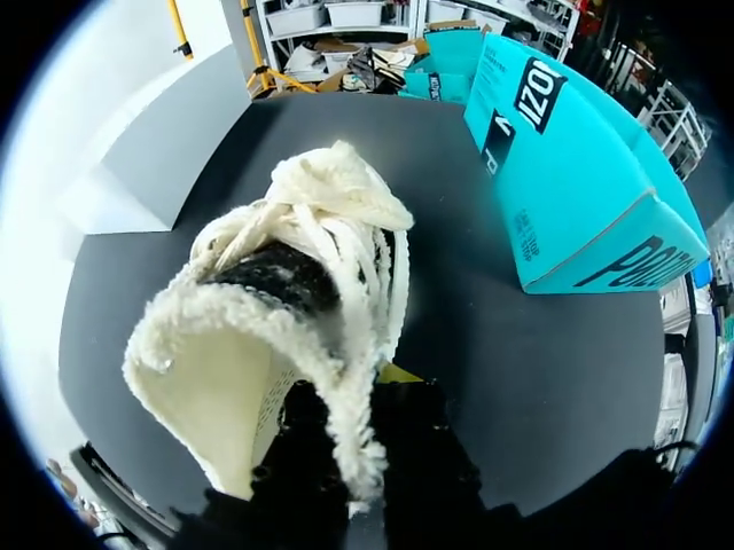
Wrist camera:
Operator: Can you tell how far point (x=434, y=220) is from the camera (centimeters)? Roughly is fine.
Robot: It's 22 centimeters away.
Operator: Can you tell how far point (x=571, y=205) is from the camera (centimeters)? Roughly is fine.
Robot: It's 12 centimeters away.
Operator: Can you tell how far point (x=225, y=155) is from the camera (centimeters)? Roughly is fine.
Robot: It's 27 centimeters away.
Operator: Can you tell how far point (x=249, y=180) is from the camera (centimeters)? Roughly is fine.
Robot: It's 25 centimeters away.
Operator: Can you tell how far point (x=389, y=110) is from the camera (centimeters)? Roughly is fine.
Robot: It's 30 centimeters away.
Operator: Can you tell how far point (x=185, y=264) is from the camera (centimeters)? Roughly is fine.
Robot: It's 20 centimeters away.
